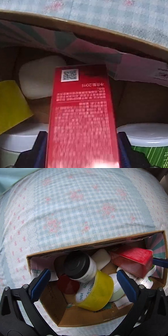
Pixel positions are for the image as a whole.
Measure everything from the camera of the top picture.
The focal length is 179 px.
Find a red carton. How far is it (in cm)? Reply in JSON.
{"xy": [83, 135], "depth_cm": 9.1}
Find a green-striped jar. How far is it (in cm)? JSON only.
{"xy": [158, 146], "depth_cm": 11.5}
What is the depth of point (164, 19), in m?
0.169
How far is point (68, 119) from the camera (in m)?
0.097
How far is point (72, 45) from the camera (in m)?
0.126
